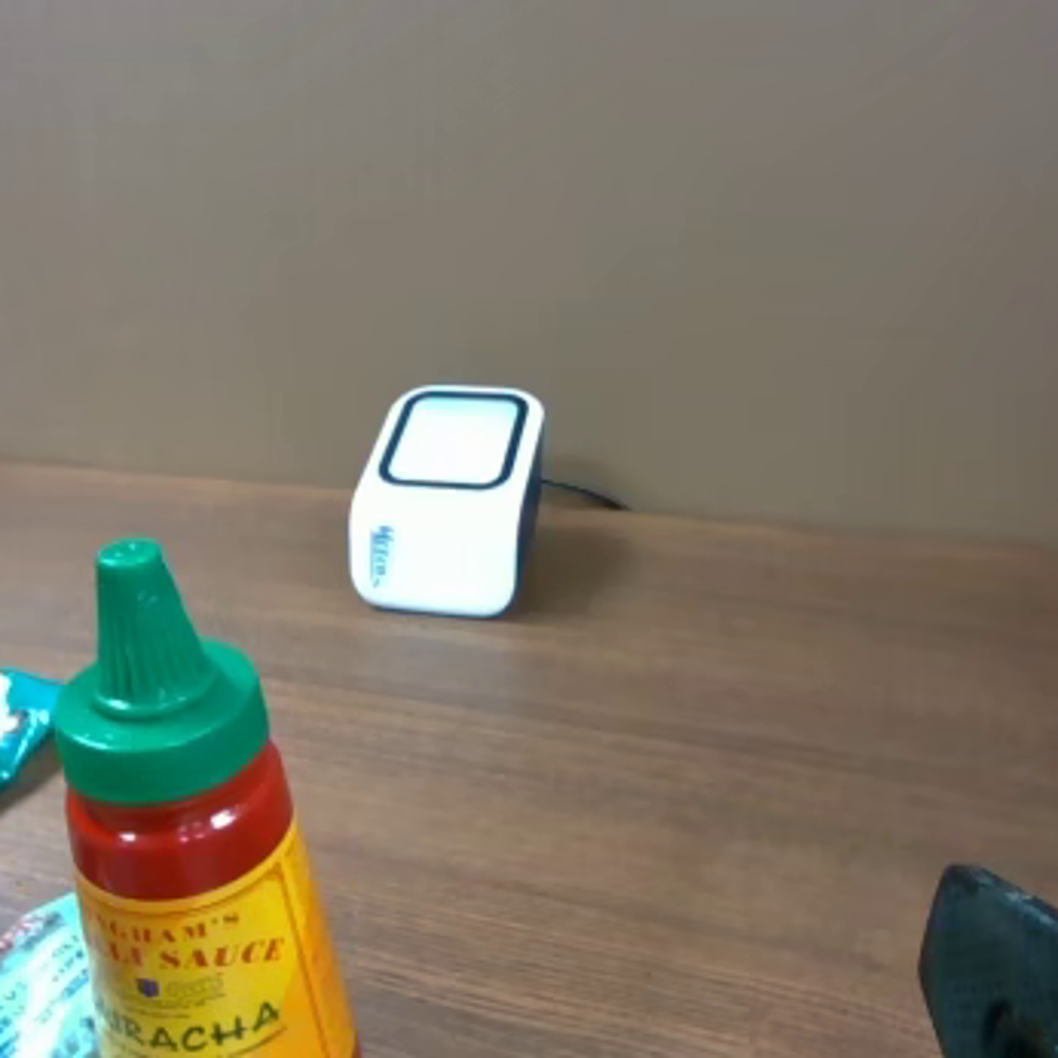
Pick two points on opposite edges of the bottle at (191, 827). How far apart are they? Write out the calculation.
Real size: about 4.3 cm
Edges: (70, 845), (291, 813)
Size in the image = sqrt((291 - 70)^2 + (845 - 813)^2) = 223 px
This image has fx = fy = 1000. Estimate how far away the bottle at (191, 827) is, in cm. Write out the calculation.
Depth = focal length * real size / size in the image = 1000 * 4.3 / 223 = 19.3 cm
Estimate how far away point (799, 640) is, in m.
0.494
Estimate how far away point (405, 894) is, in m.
0.348
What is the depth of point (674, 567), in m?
0.573
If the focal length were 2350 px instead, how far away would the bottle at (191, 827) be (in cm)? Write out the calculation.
Depth = focal length * real size / size in the image = 2350 * 4.3 / 223 = 45.3 cm
